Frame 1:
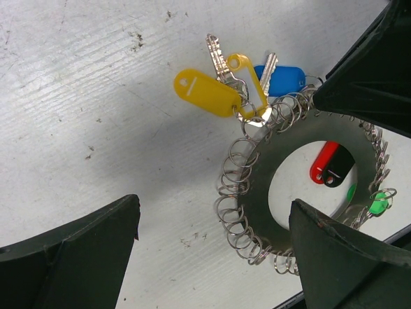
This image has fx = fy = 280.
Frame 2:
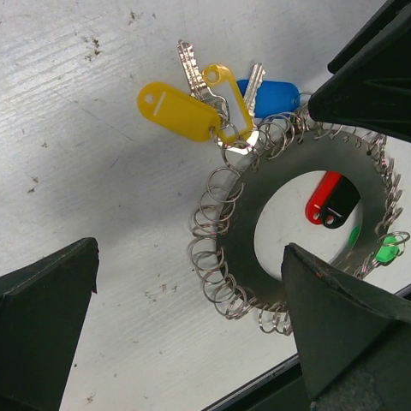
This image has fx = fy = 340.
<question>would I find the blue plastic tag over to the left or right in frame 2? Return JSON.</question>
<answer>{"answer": "right"}</answer>
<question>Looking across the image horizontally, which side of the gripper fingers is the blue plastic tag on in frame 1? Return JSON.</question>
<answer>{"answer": "right"}</answer>
